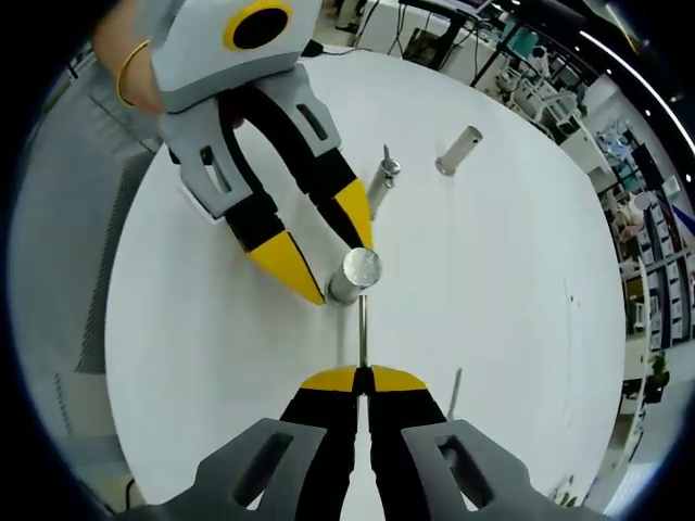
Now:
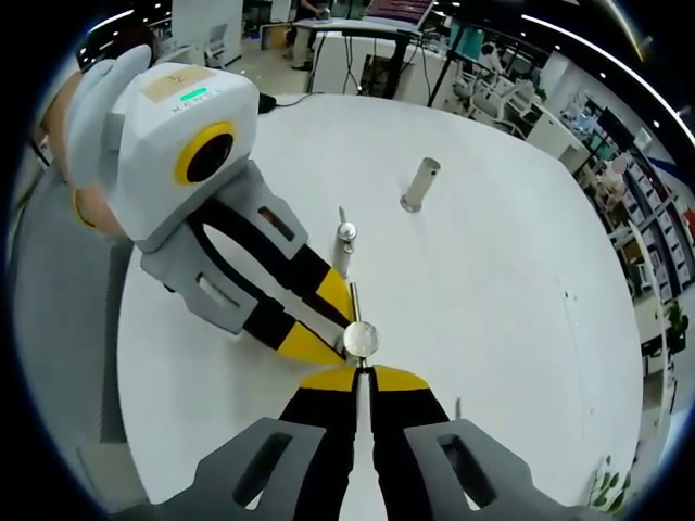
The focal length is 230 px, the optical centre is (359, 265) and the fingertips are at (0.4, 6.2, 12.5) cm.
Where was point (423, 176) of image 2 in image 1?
[464, 142]
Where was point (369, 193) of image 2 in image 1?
[407, 147]
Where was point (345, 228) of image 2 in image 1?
[390, 163]
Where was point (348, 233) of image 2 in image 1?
[391, 168]
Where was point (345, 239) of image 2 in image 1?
[388, 173]
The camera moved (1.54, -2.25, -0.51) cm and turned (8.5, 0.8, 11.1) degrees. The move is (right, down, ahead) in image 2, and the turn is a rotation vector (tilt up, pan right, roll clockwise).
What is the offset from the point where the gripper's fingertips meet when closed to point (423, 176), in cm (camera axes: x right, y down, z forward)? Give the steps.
Same point in image 1: (464, 142)
Lens distortion: too large to triangulate
Depth by eye ≈ 21.3 cm
Right of the camera ≈ 6.5 cm
Down from the camera ≈ -9.0 cm
Offset = (right, down, depth) - fingertips = (6.5, -9.0, 21.3) - (0.4, 6.2, 12.5) = (6.1, -15.2, 8.8) cm
Would closing now pinch that exact spot? no
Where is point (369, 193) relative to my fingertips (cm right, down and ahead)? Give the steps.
Same point in image 1: (407, 147)
Lens distortion: too large to triangulate
Depth by eye ≈ 25.5 cm
Right of the camera ≈ 1.2 cm
Down from the camera ≈ -8.2 cm
Offset = (right, down, depth) - fingertips = (1.2, -8.2, 25.5) - (0.4, 6.2, 12.5) = (0.8, -14.4, 13.0) cm
Would closing now pinch that exact spot? no
